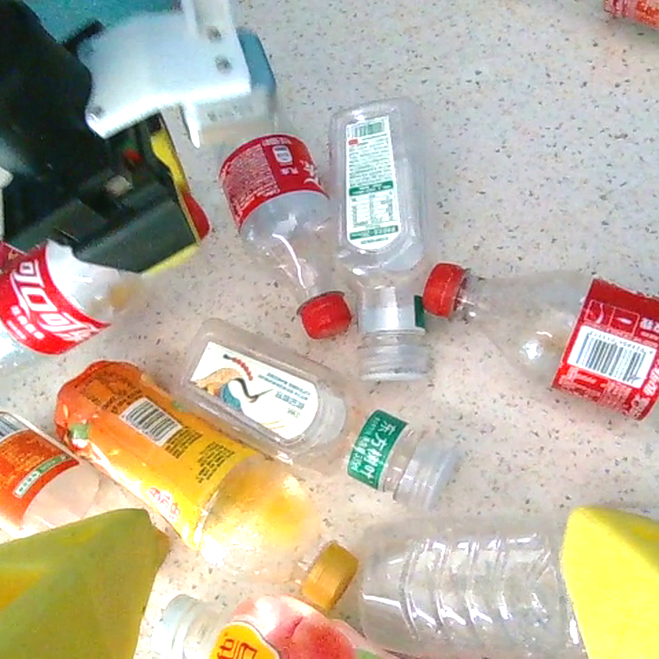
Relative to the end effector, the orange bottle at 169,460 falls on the left.
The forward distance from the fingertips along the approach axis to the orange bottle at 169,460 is 16cm.
